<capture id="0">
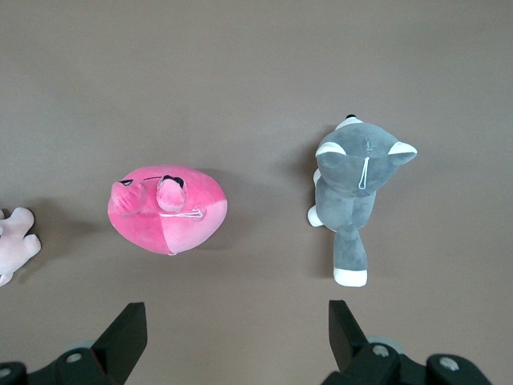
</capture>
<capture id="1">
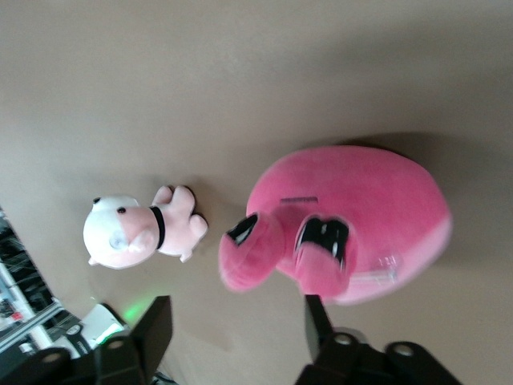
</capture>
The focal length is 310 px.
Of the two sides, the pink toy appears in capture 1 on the right.
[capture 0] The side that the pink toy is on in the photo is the left.
